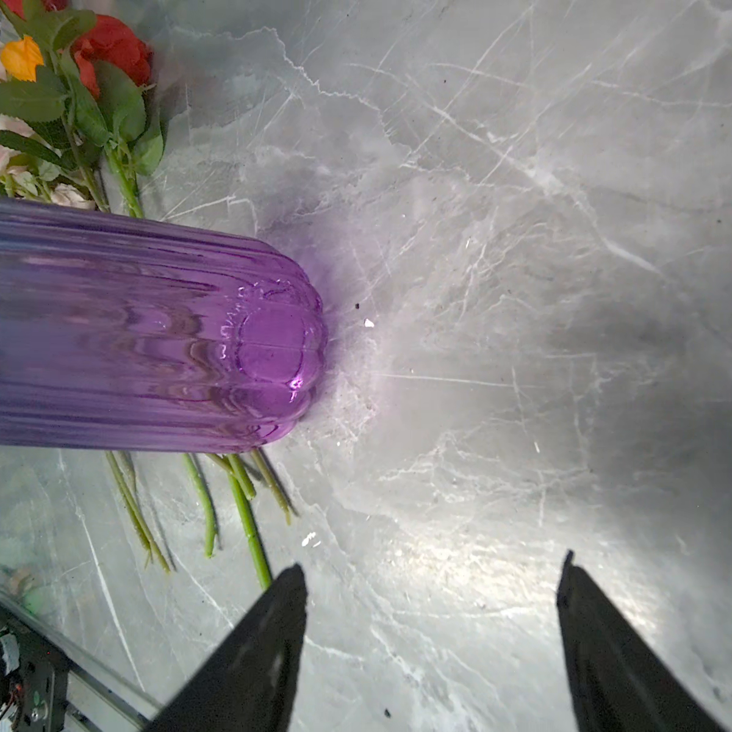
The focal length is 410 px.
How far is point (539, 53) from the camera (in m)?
0.173
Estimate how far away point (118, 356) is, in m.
0.156
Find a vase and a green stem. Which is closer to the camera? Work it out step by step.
Vase: at (13, 321), depth ≈ 13.8 cm
Green stem: at (191, 463), depth ≈ 27.5 cm
Compare the depths: 13.8 < 27.5
Answer: vase
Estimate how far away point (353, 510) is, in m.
0.207
